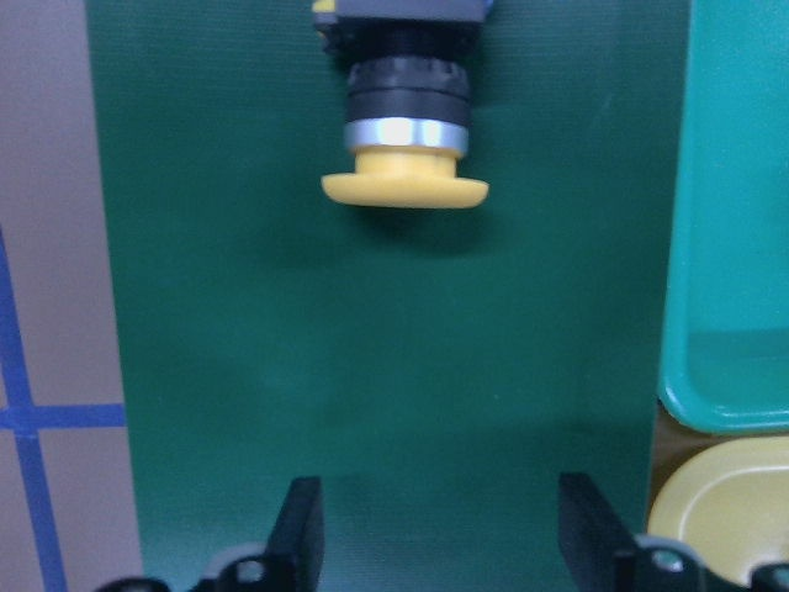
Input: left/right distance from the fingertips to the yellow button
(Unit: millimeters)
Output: Left 9 millimeters.
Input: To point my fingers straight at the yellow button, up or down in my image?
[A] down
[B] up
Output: B
